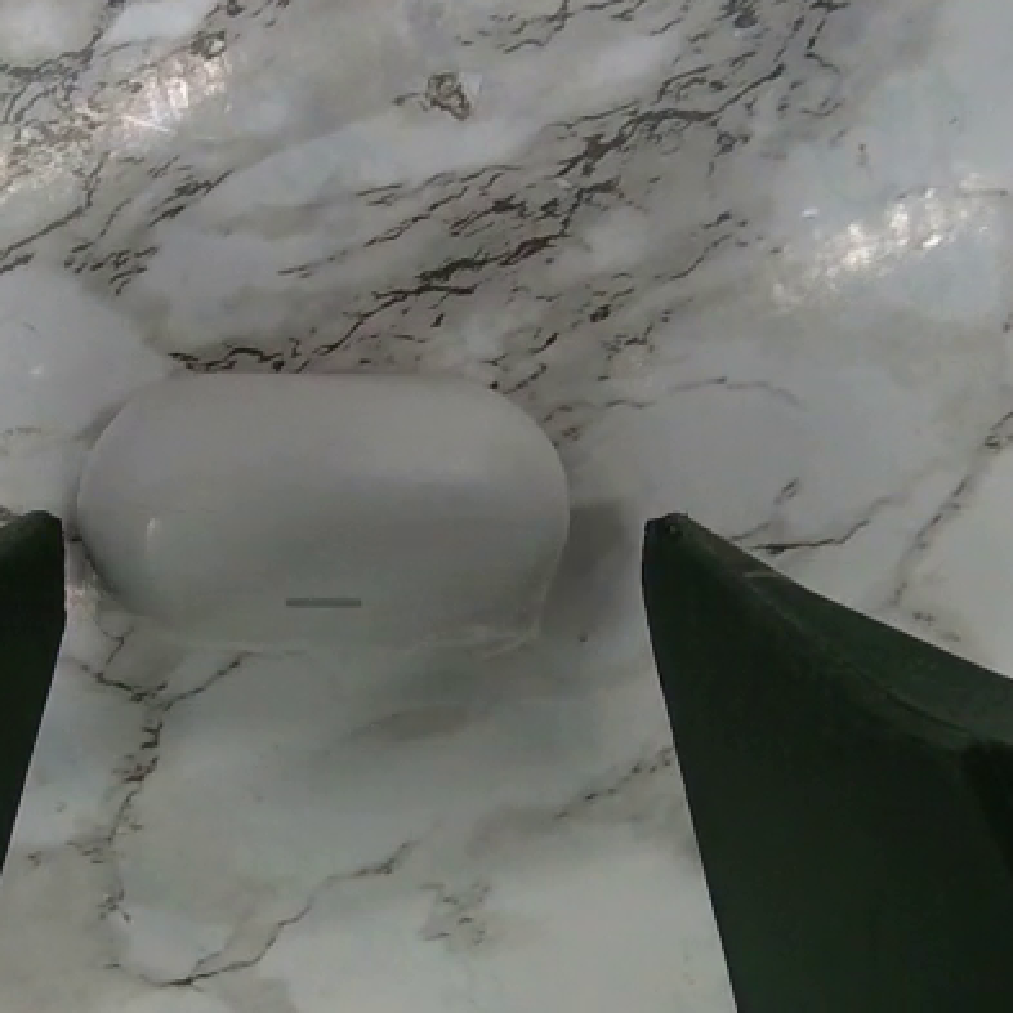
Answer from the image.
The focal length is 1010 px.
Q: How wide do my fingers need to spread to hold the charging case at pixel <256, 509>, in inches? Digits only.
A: 1.5
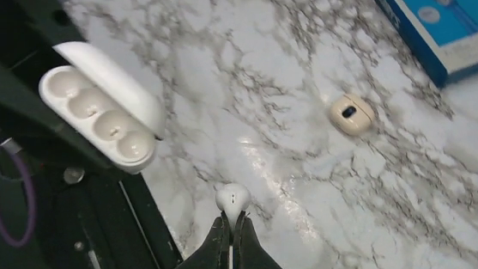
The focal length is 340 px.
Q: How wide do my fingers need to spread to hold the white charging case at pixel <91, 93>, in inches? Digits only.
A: 1.5
